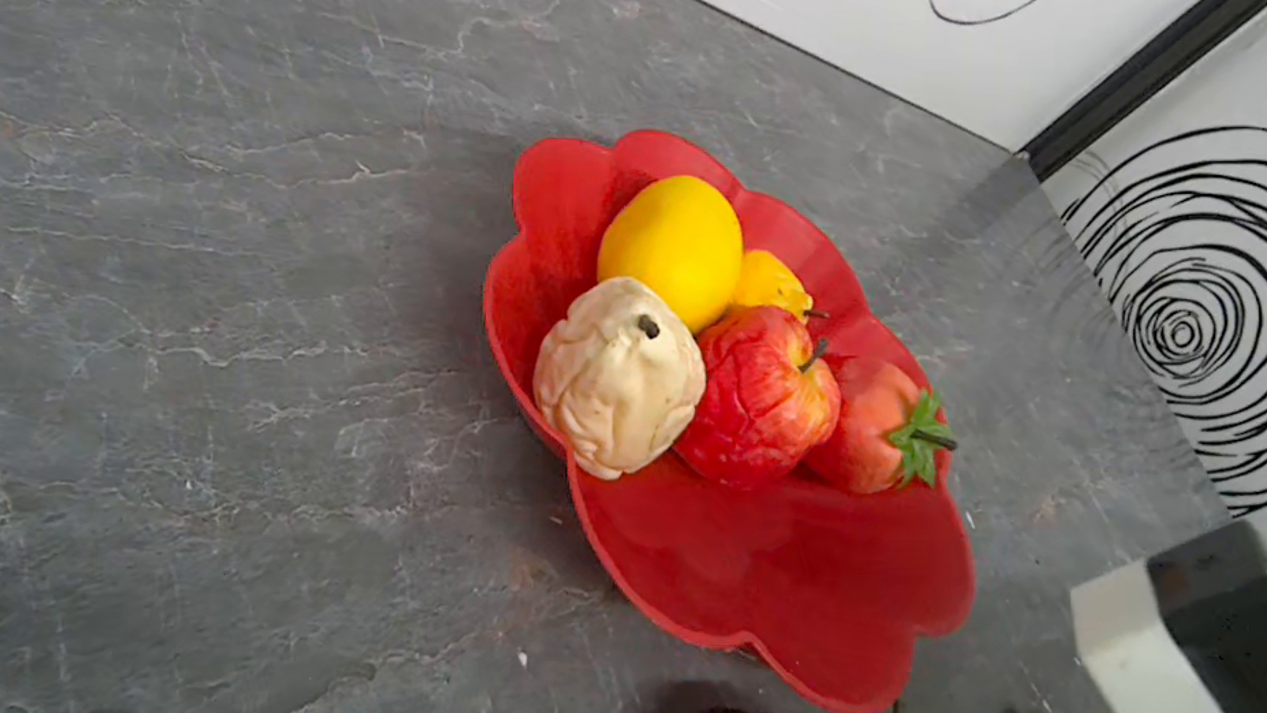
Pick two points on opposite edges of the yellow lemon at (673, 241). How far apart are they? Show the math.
Actual span ≈ 6.0 cm
Edge pixels: (620, 213), (738, 277)
Span in pixels = √((738 − 620)² + (277 − 213)²) = 134 px
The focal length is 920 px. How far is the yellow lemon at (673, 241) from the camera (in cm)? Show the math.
Distance = focal length × actual span ÷ span in pixels = 920 × 6.0 ÷ 134 = 41.2 cm
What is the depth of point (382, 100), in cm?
44.3
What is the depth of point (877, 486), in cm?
41.2
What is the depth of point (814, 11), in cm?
78.6
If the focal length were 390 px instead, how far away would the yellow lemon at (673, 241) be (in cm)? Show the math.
Distance = focal length × actual span ÷ span in pixels = 390 × 6.0 ÷ 134 = 17.5 cm
